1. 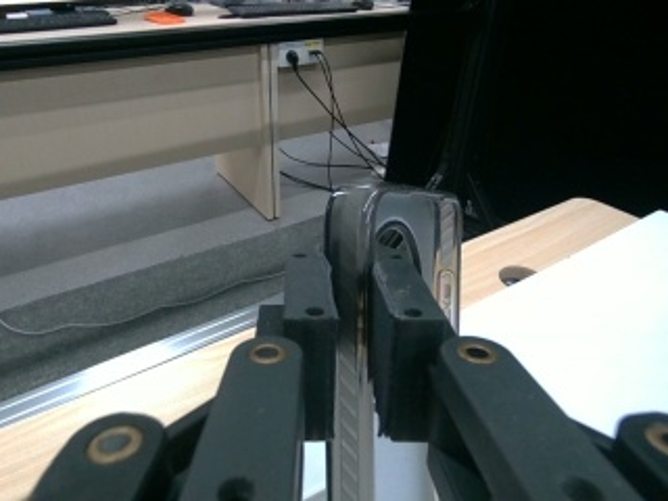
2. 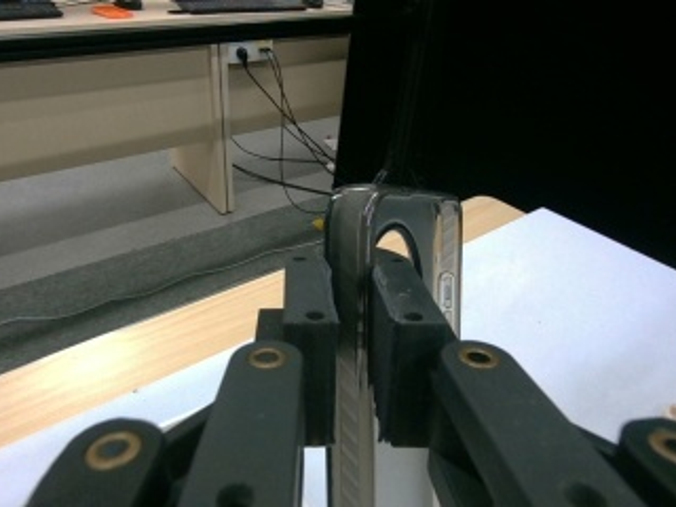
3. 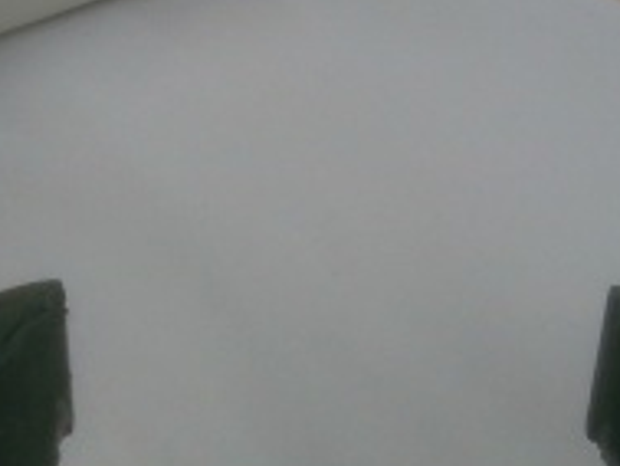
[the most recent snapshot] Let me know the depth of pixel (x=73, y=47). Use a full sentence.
Pixel (x=73, y=47) sits 1.0 ft from the camera.
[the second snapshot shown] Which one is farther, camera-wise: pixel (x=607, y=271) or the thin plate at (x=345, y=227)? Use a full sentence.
Between pixel (x=607, y=271) and the thin plate at (x=345, y=227), the greater distance from the camera belongs to pixel (x=607, y=271).
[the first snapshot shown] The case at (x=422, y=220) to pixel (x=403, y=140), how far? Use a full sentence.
The direct distance between the case at (x=422, y=220) and pixel (x=403, y=140) works out to 4.8 ft.
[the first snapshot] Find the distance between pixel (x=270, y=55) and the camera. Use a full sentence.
Seen from the camera, pixel (x=270, y=55) lies at a depth of 4.8 ft.
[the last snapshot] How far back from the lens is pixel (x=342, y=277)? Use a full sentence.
The estimated depth of pixel (x=342, y=277) from the camera is 0.8 ft.
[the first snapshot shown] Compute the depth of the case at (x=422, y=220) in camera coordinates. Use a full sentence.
Looking through the camera, the case at (x=422, y=220) is about 0.4 ft away.
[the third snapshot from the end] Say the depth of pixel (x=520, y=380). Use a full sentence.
The camera depth at pixel (x=520, y=380) is 0.2 ft.
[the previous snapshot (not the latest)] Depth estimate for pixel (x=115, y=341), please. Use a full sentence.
Seen from the camera, pixel (x=115, y=341) lies at a depth of 1.5 ft.
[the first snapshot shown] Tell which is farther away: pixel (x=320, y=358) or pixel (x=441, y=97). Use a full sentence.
Depth comparison of pixel (x=320, y=358) and pixel (x=441, y=97): the farther is pixel (x=441, y=97).
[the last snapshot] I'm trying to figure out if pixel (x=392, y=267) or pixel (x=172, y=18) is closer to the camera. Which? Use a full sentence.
Depth-wise, of pixel (x=392, y=267) and pixel (x=172, y=18), the nearer is pixel (x=392, y=267).
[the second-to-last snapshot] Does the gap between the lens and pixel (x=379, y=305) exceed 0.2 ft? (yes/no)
Yes.
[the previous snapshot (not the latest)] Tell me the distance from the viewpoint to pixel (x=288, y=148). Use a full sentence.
The camera depth at pixel (x=288, y=148) is 7.0 ft.
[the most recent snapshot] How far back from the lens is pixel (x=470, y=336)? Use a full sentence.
Pixel (x=470, y=336) is at a depth of 0.8 ft.
